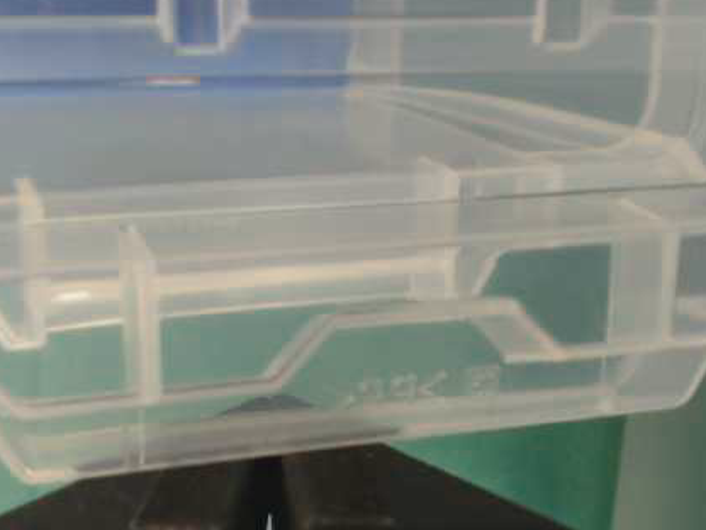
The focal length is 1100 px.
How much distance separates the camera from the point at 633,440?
43.6cm

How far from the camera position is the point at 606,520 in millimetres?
435

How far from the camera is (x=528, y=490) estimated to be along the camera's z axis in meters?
0.417

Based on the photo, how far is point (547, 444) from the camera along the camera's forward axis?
41.6 cm

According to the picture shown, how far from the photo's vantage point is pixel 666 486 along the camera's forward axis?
42.8 cm

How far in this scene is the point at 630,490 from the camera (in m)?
0.441
